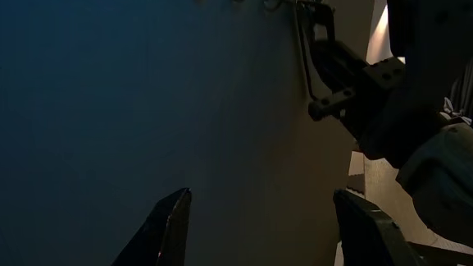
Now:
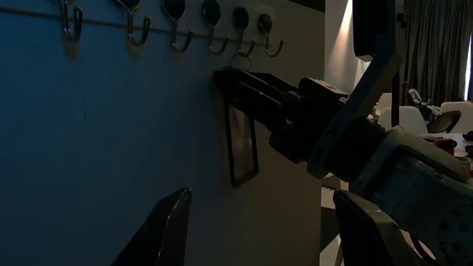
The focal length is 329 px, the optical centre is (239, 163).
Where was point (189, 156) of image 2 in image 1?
[231, 106]
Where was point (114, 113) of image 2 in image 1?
[171, 48]
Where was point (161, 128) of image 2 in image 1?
[211, 73]
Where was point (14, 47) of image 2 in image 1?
out of view
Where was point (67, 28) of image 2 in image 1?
out of view
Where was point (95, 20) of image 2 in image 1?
out of view
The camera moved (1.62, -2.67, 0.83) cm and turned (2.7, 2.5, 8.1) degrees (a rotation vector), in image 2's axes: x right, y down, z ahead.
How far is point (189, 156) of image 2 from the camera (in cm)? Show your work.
In image 1: (231, 106)
Lens distortion: small
Without the rotation = (231, 106) rotated by (-2.7, -2.5, -8.1) degrees = (210, 124)
Shift in y = 124 - 156 = -32 px
Pixels from centre = 124 - 163 = -39 px
Depth = (focal length * move down - pixels from centre * move ahead) / shift = (329 * (-2.67) - (-39) * 0.83) / (-32) = (-878.43 - (-32.37)) / (-32) = -846.06 / (-32) = 26.4 cm
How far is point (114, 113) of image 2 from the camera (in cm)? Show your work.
In image 1: (171, 48)
Lens distortion: small
Without the rotation = (171, 48) rotated by (-2.7, -2.5, -8.1) degrees = (143, 76)
Shift in y = 76 - 113 = -37 px
Pixels from centre = 76 - 163 = -87 px
Depth = (focal length * move down - pixels from centre * move ahead) / shift = (329 * (-2.67) - (-87) * 0.83) / (-37) = (-878.43 - (-72.21)) / (-37) = -806.22 / (-37) = 21.8 cm
